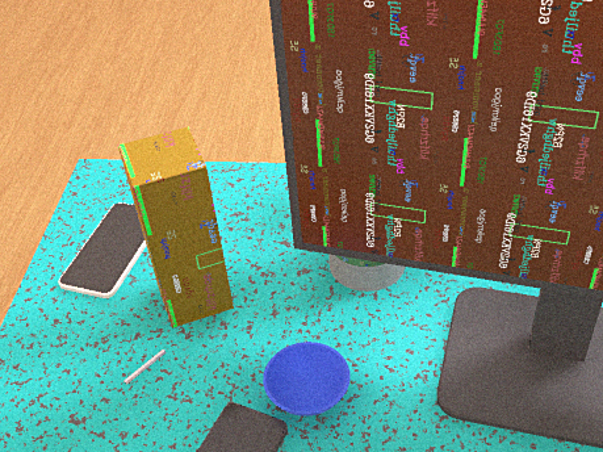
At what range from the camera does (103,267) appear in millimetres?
939

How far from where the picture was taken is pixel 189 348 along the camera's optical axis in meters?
0.855

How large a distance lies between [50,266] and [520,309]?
542 millimetres

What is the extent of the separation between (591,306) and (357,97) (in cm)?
30.3

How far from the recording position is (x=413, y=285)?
35.37 inches

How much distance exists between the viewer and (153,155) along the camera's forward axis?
76.7 cm

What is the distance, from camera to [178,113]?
8.322 ft

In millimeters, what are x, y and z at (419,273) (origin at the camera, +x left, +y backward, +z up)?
(-134, -911, -55)

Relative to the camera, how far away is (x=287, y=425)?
77.9 centimetres

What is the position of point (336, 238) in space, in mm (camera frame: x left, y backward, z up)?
(-34, -760, -12)

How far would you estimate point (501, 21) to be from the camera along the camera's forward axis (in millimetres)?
563

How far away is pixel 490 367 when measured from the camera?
2.624 feet

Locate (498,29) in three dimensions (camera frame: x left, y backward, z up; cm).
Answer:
(-13.9, -56.7, 13.8)

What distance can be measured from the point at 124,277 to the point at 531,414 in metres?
0.473

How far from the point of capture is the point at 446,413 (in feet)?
2.536
